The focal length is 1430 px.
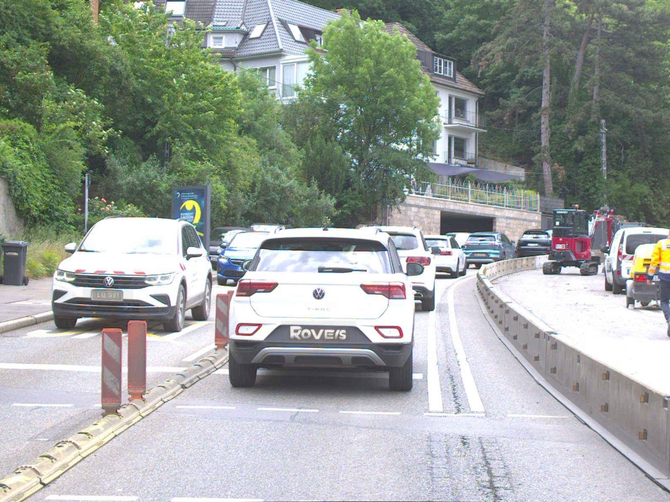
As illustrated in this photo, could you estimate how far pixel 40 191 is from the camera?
39734 mm

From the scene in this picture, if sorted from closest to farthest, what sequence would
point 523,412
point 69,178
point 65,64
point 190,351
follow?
1. point 523,412
2. point 190,351
3. point 69,178
4. point 65,64

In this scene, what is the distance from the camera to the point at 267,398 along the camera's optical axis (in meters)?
13.2

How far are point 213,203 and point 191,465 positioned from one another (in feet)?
117

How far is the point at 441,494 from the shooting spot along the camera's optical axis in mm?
8442

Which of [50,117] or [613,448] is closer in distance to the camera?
[613,448]

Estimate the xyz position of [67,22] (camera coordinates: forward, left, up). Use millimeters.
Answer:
(46280, 8617, 7317)

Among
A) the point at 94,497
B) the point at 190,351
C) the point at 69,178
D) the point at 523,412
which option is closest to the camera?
the point at 94,497

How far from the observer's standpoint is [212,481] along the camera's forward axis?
8.75 meters

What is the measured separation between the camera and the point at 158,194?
156 ft

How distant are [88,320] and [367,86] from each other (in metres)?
54.7

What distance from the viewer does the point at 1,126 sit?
40326 millimetres

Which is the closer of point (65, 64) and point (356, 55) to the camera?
point (65, 64)

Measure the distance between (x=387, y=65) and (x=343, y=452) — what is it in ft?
221

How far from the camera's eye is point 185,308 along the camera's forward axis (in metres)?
20.7

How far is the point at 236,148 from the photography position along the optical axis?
5205 centimetres

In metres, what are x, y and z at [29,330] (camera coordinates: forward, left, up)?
(20.38, 4.32, -1.11)

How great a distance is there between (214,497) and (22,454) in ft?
6.79

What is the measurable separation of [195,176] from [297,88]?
3002 centimetres

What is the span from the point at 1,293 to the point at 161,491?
753 inches

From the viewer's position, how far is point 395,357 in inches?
501

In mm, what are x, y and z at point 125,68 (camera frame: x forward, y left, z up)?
(47285, 6892, 5958)

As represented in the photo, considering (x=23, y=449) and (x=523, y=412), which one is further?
(x=523, y=412)
